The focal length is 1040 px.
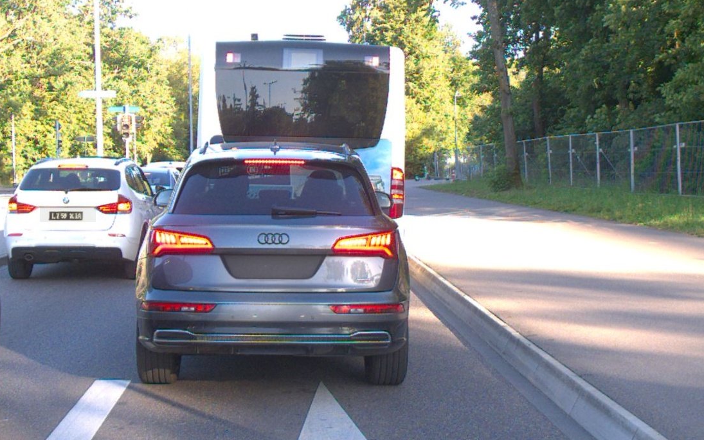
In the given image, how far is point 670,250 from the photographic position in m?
14.8

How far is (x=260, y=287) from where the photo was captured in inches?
258

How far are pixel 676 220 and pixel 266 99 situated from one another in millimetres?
10188

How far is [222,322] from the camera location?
21.1ft

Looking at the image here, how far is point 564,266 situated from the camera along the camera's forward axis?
43.5 ft

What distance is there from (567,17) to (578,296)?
30.8 meters

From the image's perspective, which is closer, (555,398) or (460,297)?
(555,398)

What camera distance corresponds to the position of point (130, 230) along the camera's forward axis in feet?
42.6

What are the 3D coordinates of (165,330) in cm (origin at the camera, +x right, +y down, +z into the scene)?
(-119, 68, 663)

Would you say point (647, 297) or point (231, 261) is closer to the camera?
point (231, 261)

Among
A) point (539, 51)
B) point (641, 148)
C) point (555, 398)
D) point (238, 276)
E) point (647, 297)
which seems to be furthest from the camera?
point (539, 51)

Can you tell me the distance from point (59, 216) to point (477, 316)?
226 inches

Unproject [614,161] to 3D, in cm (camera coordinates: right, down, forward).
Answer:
(990, -213, 3954)

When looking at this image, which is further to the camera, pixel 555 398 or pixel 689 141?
pixel 689 141

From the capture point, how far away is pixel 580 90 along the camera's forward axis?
3943 cm

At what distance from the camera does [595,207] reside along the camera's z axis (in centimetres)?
2459

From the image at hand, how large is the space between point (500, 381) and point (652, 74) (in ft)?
101

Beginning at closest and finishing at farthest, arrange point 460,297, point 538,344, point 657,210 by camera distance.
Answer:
1. point 538,344
2. point 460,297
3. point 657,210

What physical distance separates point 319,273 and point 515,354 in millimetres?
2560

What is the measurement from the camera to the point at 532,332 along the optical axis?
27.8 ft

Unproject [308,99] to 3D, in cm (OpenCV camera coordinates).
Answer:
(-52, -137, 1229)

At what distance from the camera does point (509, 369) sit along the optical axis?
797 cm

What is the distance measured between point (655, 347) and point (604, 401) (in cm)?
157
